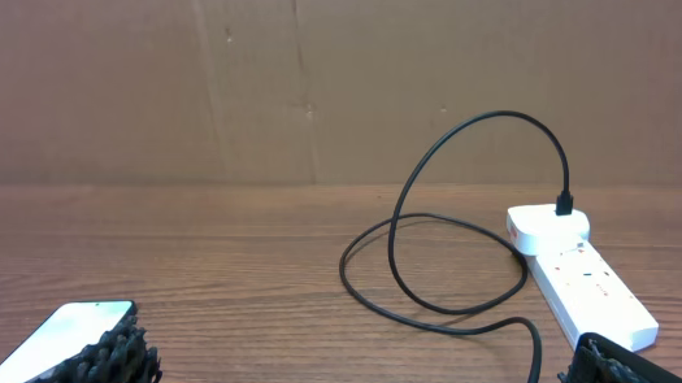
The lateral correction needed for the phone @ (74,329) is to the left.
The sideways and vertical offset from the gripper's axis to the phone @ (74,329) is 26 centimetres left and 19 centimetres down.
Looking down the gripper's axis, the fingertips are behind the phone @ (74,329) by 22 centimetres.
